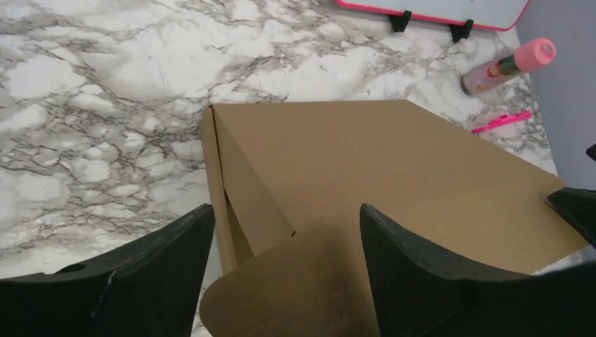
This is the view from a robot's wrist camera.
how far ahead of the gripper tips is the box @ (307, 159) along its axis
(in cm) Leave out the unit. 7
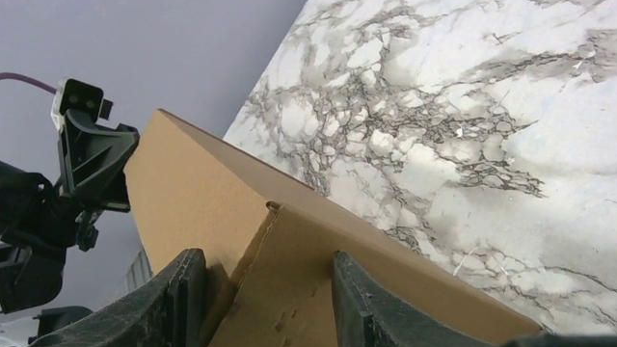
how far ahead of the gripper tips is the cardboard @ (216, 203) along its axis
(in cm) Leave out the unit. 3
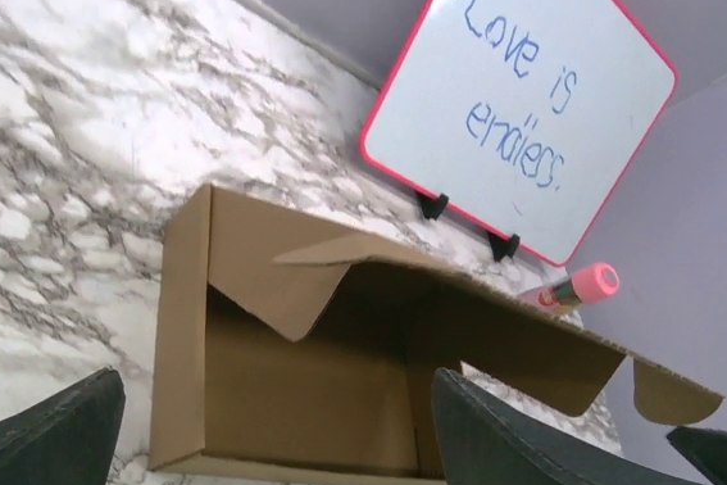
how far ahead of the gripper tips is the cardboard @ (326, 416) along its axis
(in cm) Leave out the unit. 14
